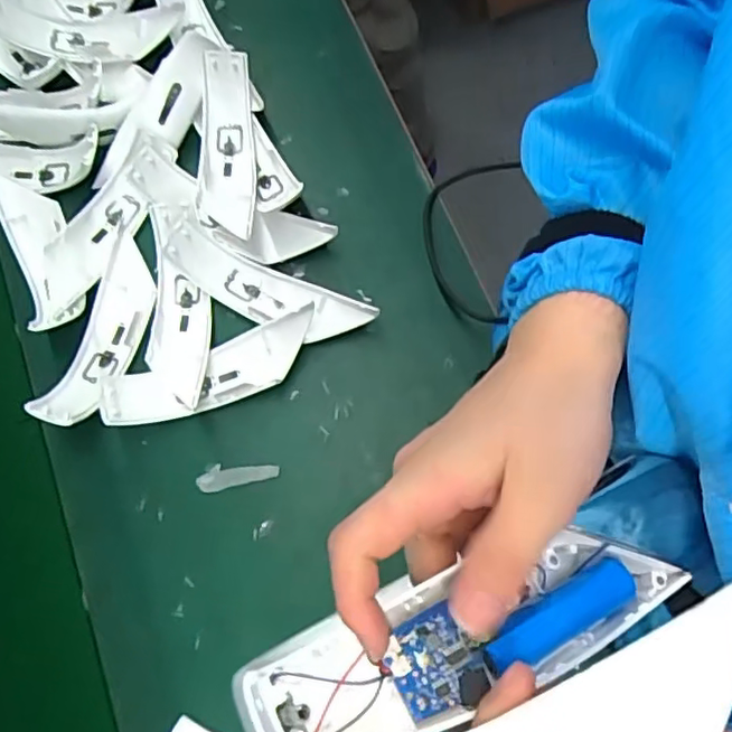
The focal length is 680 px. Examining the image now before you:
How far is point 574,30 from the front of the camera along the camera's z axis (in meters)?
1.617

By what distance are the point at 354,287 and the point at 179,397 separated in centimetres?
17.3

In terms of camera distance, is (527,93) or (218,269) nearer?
(218,269)

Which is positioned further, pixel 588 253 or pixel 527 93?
pixel 527 93

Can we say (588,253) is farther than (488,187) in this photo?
No

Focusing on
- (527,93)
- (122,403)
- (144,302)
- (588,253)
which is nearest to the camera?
(588,253)

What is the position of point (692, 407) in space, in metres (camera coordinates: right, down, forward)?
(0.116, 0.015, 0.242)

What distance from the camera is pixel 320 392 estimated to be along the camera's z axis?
563mm

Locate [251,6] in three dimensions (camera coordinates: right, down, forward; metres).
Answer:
(-0.116, -0.363, 0.686)

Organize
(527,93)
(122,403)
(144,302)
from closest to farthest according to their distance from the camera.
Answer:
(122,403) < (144,302) < (527,93)

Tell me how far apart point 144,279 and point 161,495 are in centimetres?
18.9

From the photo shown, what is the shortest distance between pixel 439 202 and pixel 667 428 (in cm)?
37.7

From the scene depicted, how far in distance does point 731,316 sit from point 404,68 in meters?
1.022

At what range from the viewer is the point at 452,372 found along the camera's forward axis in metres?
0.567

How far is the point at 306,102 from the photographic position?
643 mm

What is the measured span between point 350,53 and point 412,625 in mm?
567

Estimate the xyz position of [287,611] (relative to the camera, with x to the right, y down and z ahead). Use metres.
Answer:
(-0.060, 0.188, 0.519)

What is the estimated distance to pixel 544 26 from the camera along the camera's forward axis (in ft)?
5.189

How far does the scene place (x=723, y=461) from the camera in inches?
9.47

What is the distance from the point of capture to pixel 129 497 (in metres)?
0.547

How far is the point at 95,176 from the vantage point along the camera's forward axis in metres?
0.621

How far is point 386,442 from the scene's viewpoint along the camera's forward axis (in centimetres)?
55.9

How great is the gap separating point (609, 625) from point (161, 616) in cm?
37.3
